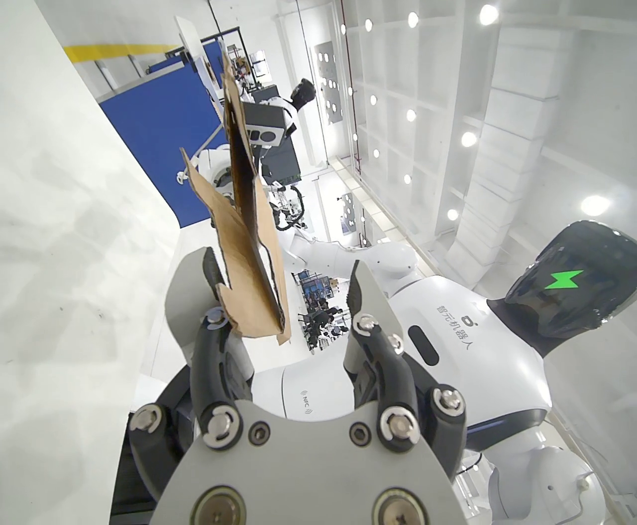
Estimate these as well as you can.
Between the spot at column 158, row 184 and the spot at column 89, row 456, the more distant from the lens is the spot at column 158, row 184.
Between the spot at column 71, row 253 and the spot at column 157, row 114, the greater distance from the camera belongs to the spot at column 157, row 114.
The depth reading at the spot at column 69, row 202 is 32.0 cm.
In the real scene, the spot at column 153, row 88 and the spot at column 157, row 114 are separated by 8.9 cm, point to point.
